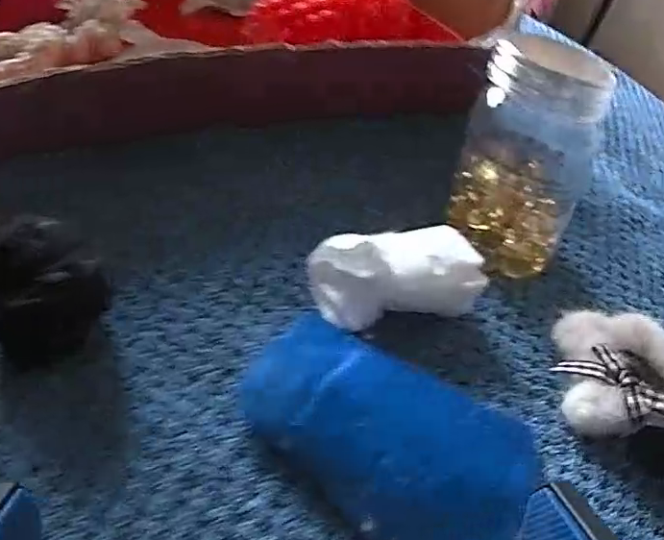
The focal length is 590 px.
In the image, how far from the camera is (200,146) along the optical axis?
0.745 ft

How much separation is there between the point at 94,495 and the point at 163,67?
0.472ft

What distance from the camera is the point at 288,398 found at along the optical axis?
0.438ft

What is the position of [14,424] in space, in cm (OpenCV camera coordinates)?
(-8.0, 3.8, 13.0)

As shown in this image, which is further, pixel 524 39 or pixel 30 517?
pixel 524 39

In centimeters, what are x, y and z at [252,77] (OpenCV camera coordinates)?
(-2.9, -7.4, 21.6)

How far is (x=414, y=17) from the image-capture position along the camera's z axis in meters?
0.32

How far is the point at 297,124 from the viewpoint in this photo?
0.25m

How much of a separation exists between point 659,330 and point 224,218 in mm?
152

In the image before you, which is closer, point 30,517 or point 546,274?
point 30,517

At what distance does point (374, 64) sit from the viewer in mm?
235

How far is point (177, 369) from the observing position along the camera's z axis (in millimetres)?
152

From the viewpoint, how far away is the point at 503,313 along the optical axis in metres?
0.19

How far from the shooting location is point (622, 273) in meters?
0.22

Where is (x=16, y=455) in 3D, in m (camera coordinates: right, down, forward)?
(-0.076, 0.044, 0.123)

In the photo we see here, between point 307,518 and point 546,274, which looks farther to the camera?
point 546,274

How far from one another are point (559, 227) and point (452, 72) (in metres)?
0.10

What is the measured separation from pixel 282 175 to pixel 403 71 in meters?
0.07

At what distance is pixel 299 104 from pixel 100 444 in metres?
0.16

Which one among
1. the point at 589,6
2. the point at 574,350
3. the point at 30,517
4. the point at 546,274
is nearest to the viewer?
the point at 30,517

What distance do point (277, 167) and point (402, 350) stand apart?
0.09 m

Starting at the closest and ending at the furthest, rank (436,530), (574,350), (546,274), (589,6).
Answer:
1. (436,530)
2. (574,350)
3. (546,274)
4. (589,6)

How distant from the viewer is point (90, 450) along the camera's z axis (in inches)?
5.10
